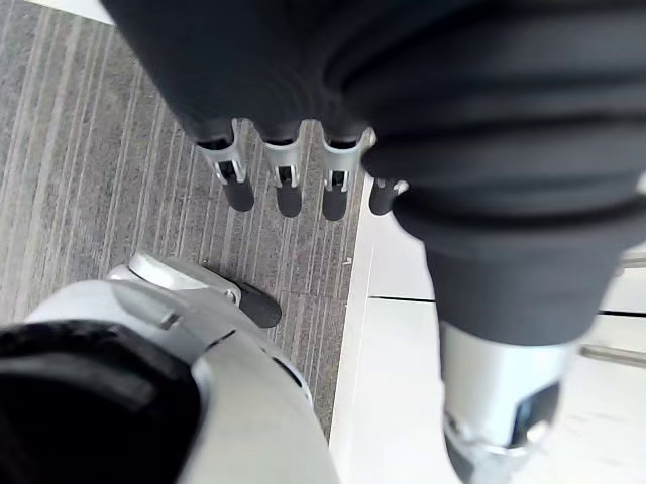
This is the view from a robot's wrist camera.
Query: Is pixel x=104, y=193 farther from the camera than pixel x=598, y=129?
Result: yes
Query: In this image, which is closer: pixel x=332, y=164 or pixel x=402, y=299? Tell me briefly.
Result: Pixel x=332, y=164, I think.
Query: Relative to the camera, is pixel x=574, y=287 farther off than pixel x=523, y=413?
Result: no
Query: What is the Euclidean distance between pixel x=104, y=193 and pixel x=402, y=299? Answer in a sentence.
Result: The distance is about 57.6 cm.
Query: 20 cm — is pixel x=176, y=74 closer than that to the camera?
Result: yes
